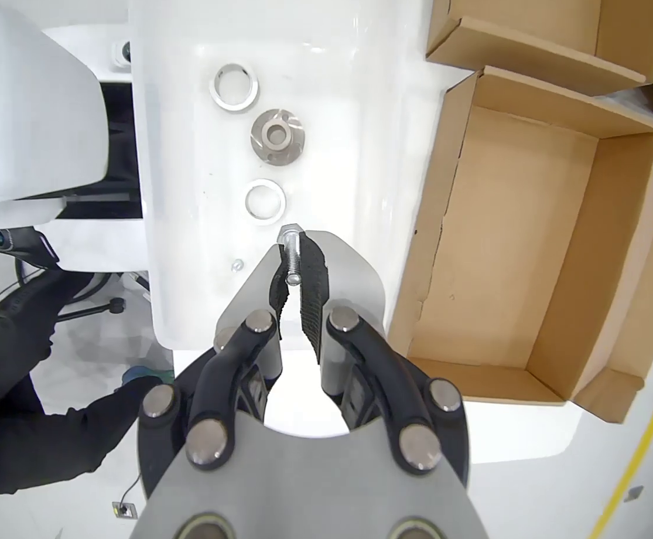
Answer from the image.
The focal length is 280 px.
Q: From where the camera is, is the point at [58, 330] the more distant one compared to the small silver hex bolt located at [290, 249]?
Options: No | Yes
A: Yes
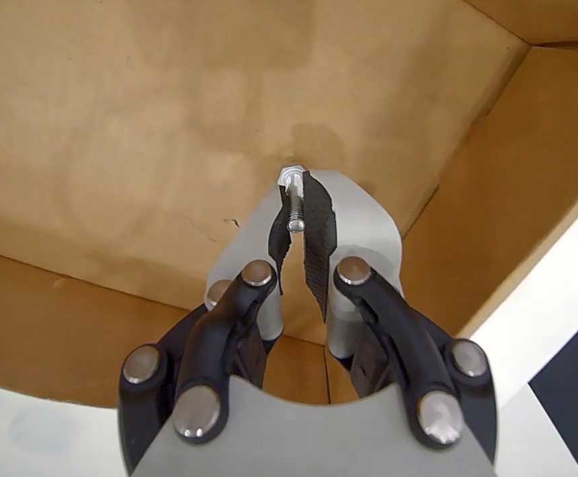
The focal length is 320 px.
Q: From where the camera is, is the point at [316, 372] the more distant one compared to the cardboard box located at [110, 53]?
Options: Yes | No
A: Yes
